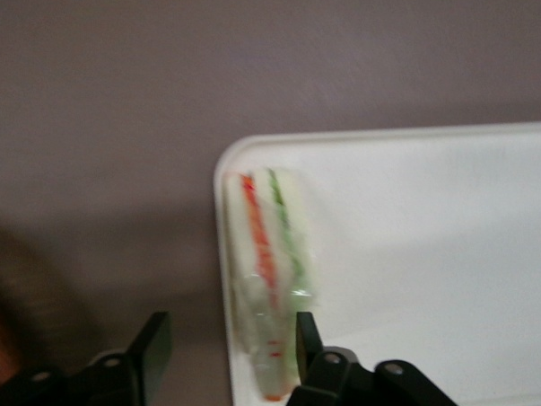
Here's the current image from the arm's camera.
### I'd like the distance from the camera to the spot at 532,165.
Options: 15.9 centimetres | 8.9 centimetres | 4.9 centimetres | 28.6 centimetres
28.6 centimetres

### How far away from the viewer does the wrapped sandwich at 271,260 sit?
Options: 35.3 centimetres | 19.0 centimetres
19.0 centimetres

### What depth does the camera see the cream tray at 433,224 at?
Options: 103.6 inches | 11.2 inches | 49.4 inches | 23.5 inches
11.2 inches

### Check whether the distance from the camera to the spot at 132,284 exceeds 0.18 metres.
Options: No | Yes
Yes

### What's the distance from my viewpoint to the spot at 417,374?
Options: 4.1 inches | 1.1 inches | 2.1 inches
4.1 inches

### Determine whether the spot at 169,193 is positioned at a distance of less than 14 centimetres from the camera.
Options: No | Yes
No

